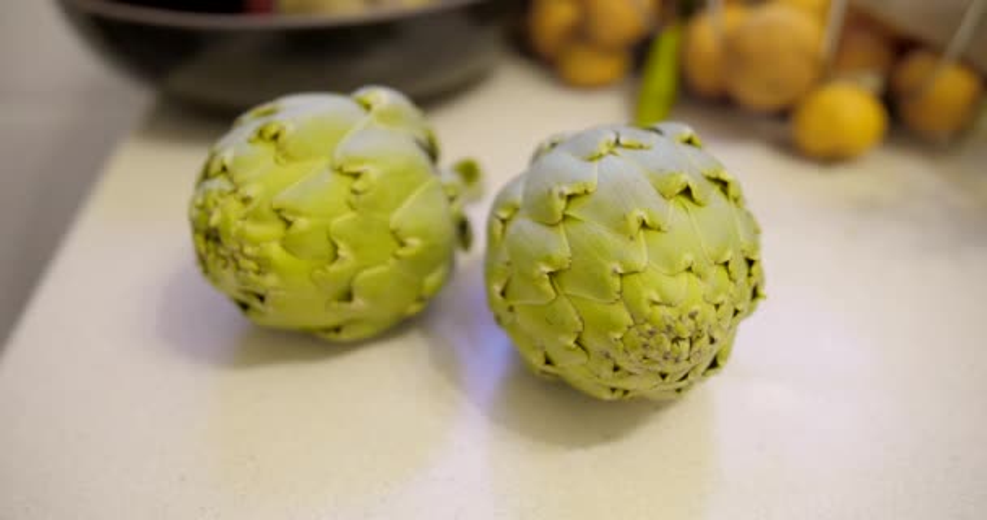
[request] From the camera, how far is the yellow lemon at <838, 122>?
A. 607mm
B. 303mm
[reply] A.
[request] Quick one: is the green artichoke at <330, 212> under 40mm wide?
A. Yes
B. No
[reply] B.
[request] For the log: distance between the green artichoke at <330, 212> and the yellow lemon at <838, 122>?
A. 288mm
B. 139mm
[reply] A.
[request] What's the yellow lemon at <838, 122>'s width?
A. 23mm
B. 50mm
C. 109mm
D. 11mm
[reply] B.
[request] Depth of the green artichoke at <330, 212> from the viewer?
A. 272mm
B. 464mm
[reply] B.
